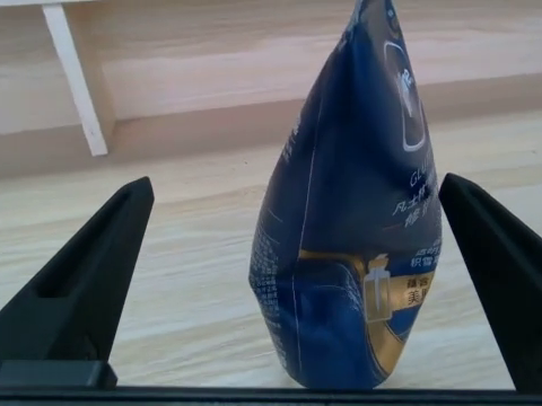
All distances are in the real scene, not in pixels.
Judging from the image, how far is the spot at (68, 181) from the spot at (267, 148)? No need to be exact. Write numbers in words. -> twenty-one centimetres
From the camera's point of view, is the spot at (174, 31) or the spot at (19, 280) farther away? -> the spot at (174, 31)
which one is more distant the spot at (175, 124) or the spot at (68, 181) -> the spot at (175, 124)
